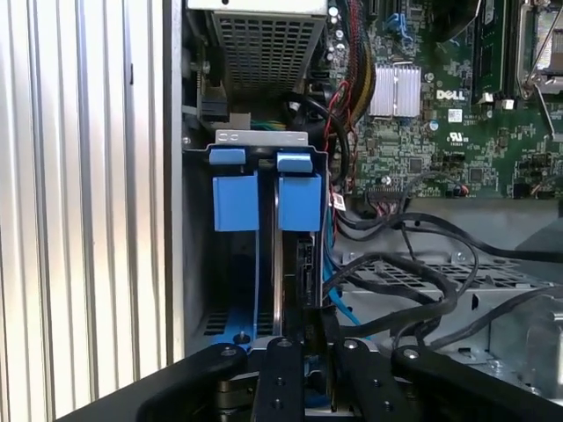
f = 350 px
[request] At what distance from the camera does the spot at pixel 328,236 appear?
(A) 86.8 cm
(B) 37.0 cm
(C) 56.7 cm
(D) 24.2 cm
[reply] (D)
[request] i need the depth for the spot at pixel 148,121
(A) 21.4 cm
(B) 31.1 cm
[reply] (B)
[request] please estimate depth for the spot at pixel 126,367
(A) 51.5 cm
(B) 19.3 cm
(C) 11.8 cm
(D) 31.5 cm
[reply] (D)
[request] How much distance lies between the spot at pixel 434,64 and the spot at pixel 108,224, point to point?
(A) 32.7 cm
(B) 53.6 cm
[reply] (A)
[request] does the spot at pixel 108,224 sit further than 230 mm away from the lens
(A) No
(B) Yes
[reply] (B)
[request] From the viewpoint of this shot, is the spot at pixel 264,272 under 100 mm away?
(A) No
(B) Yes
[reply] (A)
